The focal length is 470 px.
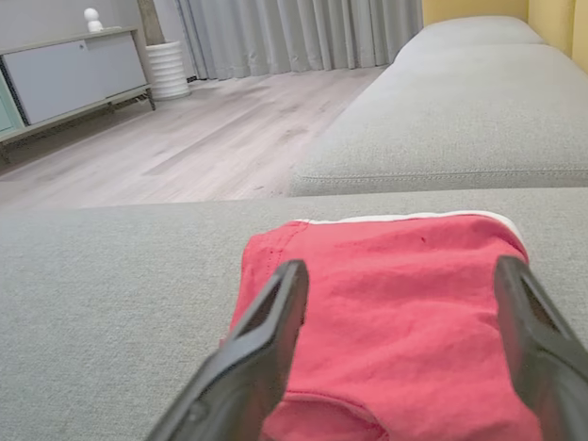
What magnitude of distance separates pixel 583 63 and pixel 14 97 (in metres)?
2.326

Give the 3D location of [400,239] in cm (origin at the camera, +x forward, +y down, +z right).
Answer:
(26.0, 1.1, 6.0)

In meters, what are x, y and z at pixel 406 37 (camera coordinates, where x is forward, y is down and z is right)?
(3.398, -1.363, 0.828)

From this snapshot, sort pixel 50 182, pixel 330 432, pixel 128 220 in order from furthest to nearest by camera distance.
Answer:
pixel 50 182
pixel 128 220
pixel 330 432

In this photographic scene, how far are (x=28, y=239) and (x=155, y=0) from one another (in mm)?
3595

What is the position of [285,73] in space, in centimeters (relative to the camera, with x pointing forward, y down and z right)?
(382.7, -116.1, -5.1)

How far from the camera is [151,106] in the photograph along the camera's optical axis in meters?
3.259

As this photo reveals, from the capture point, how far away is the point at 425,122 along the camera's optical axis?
0.710 meters

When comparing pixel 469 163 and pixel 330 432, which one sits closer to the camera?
pixel 330 432

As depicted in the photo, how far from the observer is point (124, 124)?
9.511ft

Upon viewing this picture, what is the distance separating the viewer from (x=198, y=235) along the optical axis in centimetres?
44.1

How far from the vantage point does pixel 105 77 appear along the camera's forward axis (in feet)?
9.245

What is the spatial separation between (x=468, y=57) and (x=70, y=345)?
1.160 meters

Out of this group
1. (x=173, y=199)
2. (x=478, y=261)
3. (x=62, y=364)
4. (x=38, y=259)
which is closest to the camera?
(x=478, y=261)

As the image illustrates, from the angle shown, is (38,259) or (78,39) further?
(78,39)

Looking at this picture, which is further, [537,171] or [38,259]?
[537,171]

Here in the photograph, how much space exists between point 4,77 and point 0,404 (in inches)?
93.85

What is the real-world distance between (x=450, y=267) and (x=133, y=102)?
137.94 inches

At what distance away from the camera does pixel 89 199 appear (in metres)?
1.823

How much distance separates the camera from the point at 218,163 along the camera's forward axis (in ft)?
6.372

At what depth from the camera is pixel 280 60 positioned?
383.3 centimetres

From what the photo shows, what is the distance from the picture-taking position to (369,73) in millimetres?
3317

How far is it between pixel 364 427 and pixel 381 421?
1.9 centimetres
